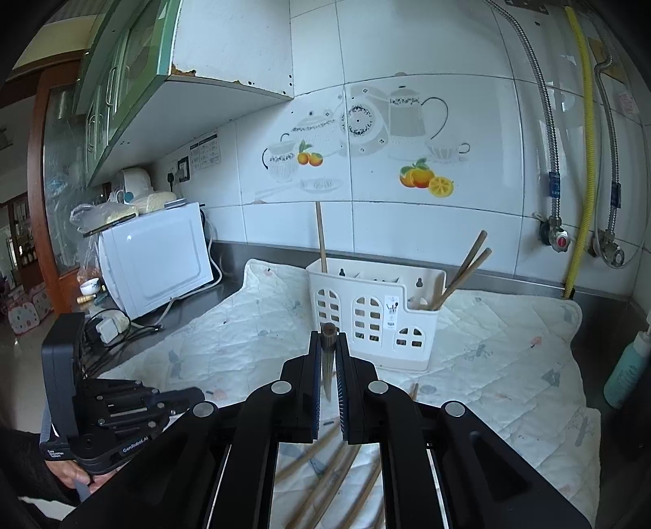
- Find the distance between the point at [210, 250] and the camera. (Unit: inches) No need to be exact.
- In this image, the depth of the point at [210, 250] is roughly 30in.
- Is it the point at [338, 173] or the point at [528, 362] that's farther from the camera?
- In terms of distance to the camera, between the point at [338, 173] and the point at [528, 362] the larger belongs to the point at [338, 173].
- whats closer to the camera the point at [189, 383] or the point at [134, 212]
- Between the point at [134, 212] and the point at [189, 383], the nearer to the camera turns out to be the point at [189, 383].
